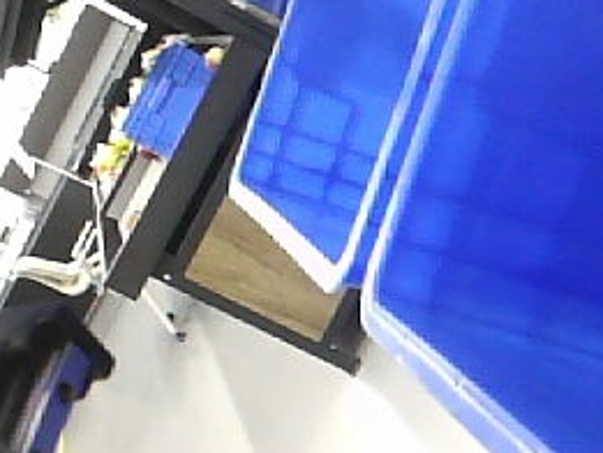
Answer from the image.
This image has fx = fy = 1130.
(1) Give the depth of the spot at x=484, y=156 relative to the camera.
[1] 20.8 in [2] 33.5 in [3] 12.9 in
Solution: [1] 20.8 in
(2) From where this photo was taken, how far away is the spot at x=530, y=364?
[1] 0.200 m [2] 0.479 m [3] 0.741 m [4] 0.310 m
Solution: [2] 0.479 m
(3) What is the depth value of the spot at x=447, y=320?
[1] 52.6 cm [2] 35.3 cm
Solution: [1] 52.6 cm
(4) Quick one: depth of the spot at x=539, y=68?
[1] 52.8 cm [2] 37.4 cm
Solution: [1] 52.8 cm
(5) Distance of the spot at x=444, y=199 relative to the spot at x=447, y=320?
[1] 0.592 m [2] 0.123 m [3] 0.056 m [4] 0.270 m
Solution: [3] 0.056 m
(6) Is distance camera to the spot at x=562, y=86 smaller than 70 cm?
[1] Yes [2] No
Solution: [1] Yes
